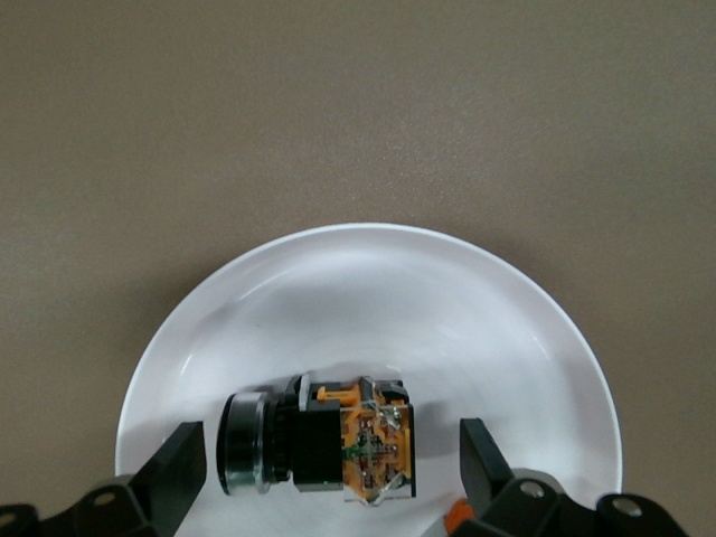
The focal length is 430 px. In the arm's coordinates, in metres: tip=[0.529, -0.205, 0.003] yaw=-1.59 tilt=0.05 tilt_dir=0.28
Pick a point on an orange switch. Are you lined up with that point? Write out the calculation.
Orange switch: pixel (319, 446)
Spot straight below the gripper: (331, 427)
Error right in the image ≈ -0.003 m
Error up in the image ≈ 0.002 m
Image right, in the arm's axes = (cos(yaw), sin(yaw)) = (cos(-1.59), sin(-1.59)) = (-0.019, -1.000)
Image up, in the arm's axes = (-sin(yaw), cos(yaw)) = (1.000, -0.019)
Move = error right * image right + error up * image up = -0.003 * (-0.019, -1.000) + 0.002 * (1.000, -0.019) = (0.002, 0.003) m
New position = tip + move = (0.529, -0.205) + (0.002, 0.003) = (0.531, -0.202) m
Length of the move = sqrt(0.002^2 + 0.003^2) = 0.004 m
Lined up (within 0.02 m)? 0.004 < 0.02, so yes
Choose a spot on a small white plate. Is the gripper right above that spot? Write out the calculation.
Small white plate: pixel (369, 295)
Spot straight below the gripper: (331, 427)
Error right in the image ≈ 0.015 m
Error up in the image ≈ 0.049 m
Image right, in the arm's axes = (cos(yaw), sin(yaw)) = (cos(-1.59), sin(-1.59)) = (-0.019, -1.000)
Image up, in the arm's axes = (-sin(yaw), cos(yaw)) = (1.000, -0.019)
Move = error right * image right + error up * image up = 0.015 * (-0.019, -1.000) + 0.049 * (1.000, -0.019) = (0.049, -0.016) m
New position = tip + move = (0.529, -0.205) + (0.049, -0.016) = (0.578, -0.221) m
Length of the move = sqrt(0.049^2 + (-0.016)^2) = 0.052 m
Lined up (within 0.02 m)? 0.052 >= 0.02, so no
